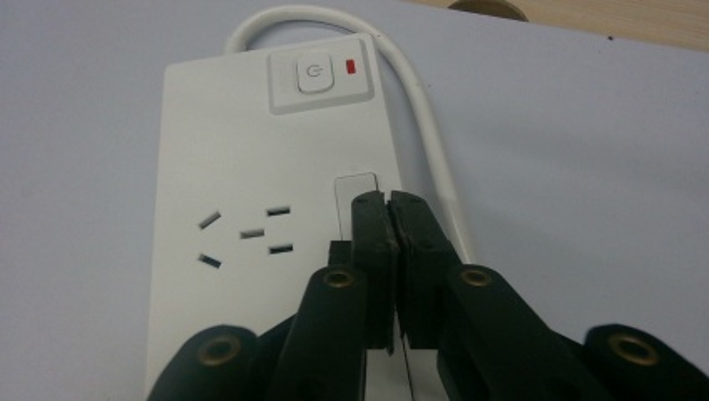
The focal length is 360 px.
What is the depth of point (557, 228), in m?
0.136
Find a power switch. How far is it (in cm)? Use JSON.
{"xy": [316, 81], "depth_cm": 13.4}
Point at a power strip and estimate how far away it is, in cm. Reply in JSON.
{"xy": [276, 144], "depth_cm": 12.9}
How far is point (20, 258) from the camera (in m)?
0.147
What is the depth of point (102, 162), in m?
0.160
